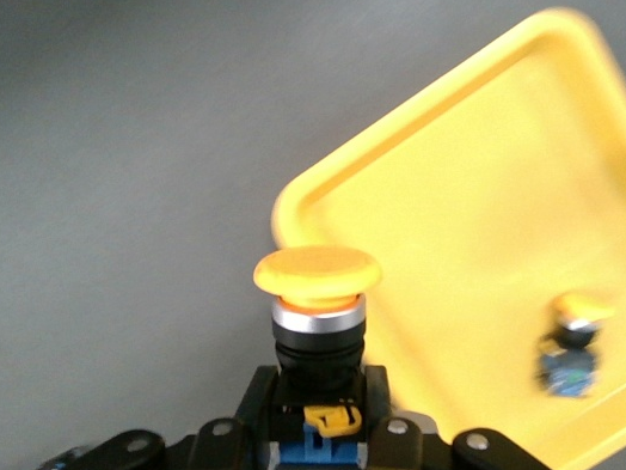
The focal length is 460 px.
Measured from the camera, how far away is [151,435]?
117 mm

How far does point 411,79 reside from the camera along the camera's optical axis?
0.345 m

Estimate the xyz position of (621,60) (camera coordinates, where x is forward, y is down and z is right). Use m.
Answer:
(0.338, -0.134, 0.237)

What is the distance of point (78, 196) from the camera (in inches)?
14.55

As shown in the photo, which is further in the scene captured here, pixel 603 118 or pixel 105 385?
pixel 105 385

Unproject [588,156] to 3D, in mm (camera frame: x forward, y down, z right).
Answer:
(350, -62, 217)

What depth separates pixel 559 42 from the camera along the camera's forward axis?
0.317 meters

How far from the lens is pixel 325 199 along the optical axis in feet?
1.184

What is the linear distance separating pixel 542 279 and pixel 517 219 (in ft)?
0.184

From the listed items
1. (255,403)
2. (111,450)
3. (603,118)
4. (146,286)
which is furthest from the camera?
(146,286)

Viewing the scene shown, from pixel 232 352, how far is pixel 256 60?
0.232 metres

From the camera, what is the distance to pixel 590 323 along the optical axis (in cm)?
34.5

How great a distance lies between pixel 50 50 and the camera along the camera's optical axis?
350 millimetres

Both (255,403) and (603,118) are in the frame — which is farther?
(603,118)

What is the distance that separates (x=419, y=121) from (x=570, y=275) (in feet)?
0.596

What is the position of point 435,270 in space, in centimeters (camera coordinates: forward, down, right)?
(36.9, 2.9, 9.9)

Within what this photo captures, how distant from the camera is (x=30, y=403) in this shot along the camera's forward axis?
40.3 cm

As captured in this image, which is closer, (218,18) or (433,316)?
(218,18)

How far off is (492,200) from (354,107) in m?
0.131

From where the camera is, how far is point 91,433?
16.01 inches

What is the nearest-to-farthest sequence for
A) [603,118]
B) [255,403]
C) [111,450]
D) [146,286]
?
[111,450] < [255,403] < [603,118] < [146,286]

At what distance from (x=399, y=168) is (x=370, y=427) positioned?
0.259 metres

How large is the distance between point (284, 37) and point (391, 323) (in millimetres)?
237
